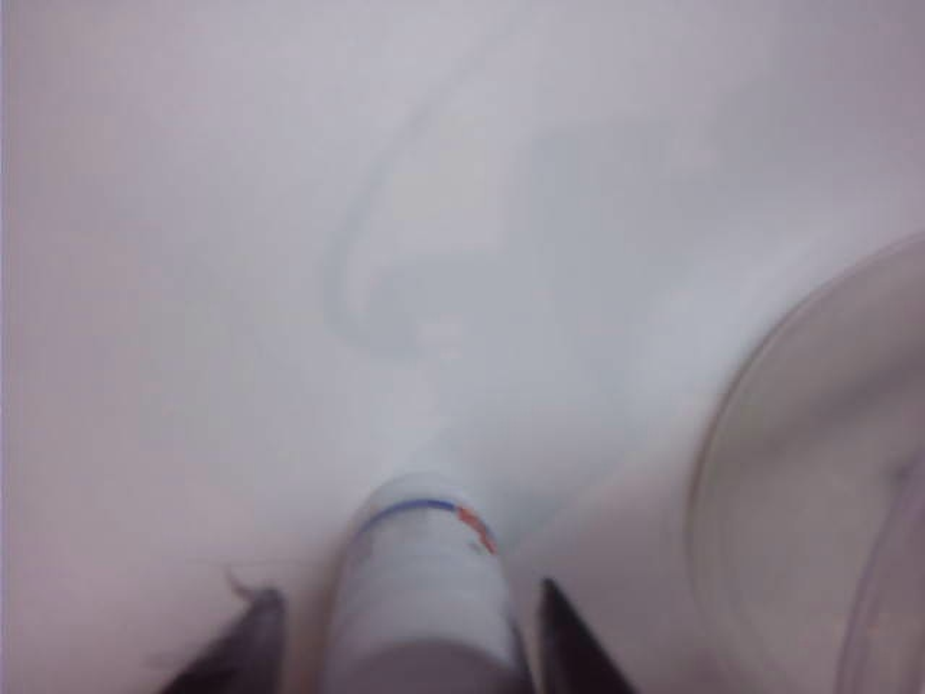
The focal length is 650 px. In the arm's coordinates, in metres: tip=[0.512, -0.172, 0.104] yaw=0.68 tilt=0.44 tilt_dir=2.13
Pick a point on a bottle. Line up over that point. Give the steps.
Bottle: at (427, 571)
Spot straight below the gripper: (410, 611)
Gap right in the image ≈ 0.002 m
Gap up in the image ≈ 0.004 m
Image right, in the arm's axes = (cos(yaw), sin(yaw)) = (cos(0.68), sin(0.68)) = (0.778, 0.629)
Image up, in the arm's axes = (-sin(yaw), cos(yaw)) = (-0.629, 0.778)
Move = gap right × image right + gap up × image up = 0.002 × (0.778, 0.629) + 0.004 × (-0.629, 0.778) = (-0.001, 0.004) m
New position = tip + move = (0.512, -0.172) + (-0.001, 0.004) = (0.511, -0.168) m
Distance to move = √((-0.001)² + 0.004²) = 0.004 m
Lined up already (within 0.02 m)? 0.004 < 0.02, so yes
